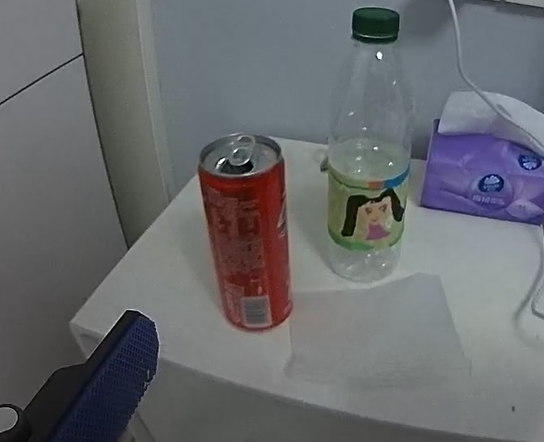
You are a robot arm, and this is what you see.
(1) Depth reading at the surface at x=420, y=385? I need it in centimeters.
Solution: About 33.4 cm.
(2) Does the surface at x=336, y=372 sit beyond the 50 cm mark from the camera?
Solution: No.
(3) what is distance between the surface at x=333, y=322 and the surface at x=420, y=385
I need it in centimeters.
Solution: About 8.8 cm.
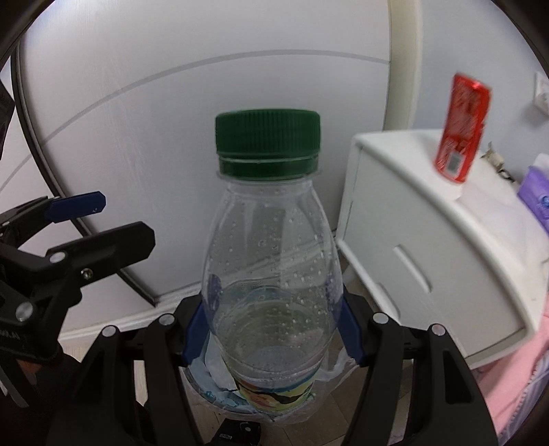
(4) Depth reading at the surface at x=299, y=368? I need it in centimeters.
Solution: About 8.9 cm.
(5) Does the surface at x=188, y=313 sit beyond the 4 cm mark from the camera?
Solution: Yes.
(6) what is distance between the surface at x=299, y=368 and the surface at x=232, y=192
I need it in centimeters.
Solution: About 9.0 cm.
